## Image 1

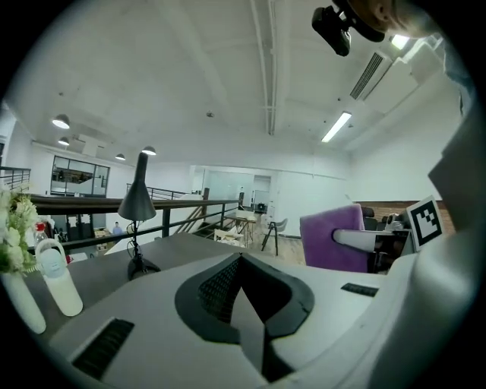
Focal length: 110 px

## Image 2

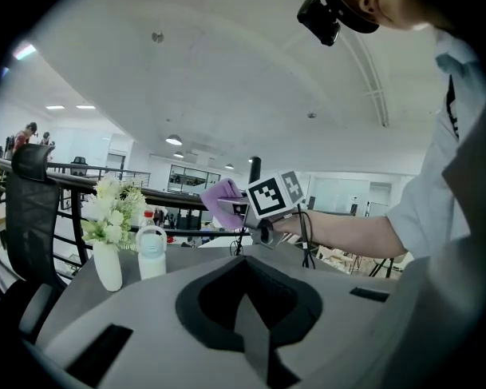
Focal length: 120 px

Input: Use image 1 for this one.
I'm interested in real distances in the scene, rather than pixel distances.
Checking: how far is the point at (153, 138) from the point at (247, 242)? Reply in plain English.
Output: Measured point to point, the point at (153, 138) and the point at (247, 242) are 18.4 ft apart.
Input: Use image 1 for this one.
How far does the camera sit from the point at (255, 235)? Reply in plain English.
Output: The camera is separated from the point at (255, 235) by 11.6 ft.
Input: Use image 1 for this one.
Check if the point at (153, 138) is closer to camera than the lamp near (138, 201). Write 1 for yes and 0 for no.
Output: 0
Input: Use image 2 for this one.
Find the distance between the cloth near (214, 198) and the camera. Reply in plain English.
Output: Measured from the camera, the cloth near (214, 198) is 1.0 ft away.
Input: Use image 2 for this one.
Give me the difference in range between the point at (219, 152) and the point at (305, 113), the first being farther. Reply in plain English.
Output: Depth-wise, the point at (219, 152) exceeds the point at (305, 113) by 12.7 ft.
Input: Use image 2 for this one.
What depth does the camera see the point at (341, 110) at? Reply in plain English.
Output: The point at (341, 110) sits 7.2 ft from the camera.
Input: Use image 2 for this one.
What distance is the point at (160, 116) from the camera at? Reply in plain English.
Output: Along the camera's viewing axis, the point at (160, 116) is 10.8 ft out.
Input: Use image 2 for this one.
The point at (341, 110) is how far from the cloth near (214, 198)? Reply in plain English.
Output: distance from the cloth near (214, 198) to the point at (341, 110) is roughly 13.0 ft
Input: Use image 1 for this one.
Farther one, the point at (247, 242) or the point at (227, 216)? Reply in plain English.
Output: As for the point at (247, 242) and the point at (227, 216), the farther away is the point at (247, 242).
